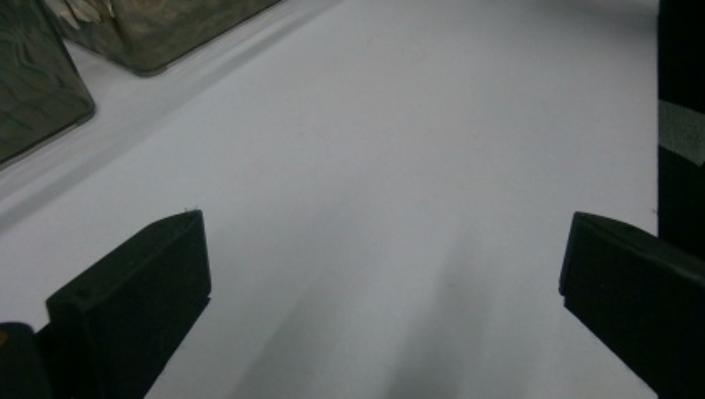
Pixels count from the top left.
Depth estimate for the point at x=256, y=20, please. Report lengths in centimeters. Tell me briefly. About 25.2 cm from the camera.
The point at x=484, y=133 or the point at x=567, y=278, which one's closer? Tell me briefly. The point at x=567, y=278 sits closer.
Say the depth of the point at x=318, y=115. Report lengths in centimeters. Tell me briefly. Around 19.8 cm.
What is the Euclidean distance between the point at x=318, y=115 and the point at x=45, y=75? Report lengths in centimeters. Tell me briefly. It comes to 12.2 cm.
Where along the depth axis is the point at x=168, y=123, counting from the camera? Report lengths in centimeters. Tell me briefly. The camera is 18.2 cm from the point at x=168, y=123.
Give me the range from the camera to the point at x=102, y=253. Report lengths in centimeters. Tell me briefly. Roughly 13.5 cm.
